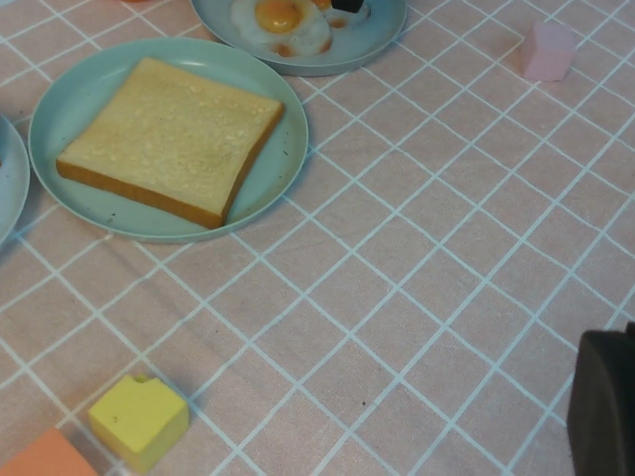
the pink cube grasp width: 46 millimeters.
